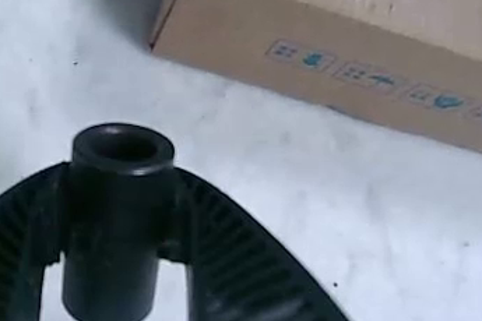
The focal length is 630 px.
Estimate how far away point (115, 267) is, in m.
0.13
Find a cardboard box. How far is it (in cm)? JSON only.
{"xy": [349, 66], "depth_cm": 19.0}
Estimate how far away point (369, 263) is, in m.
0.20
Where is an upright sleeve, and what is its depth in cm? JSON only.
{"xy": [116, 225], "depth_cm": 12.1}
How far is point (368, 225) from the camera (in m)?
0.20
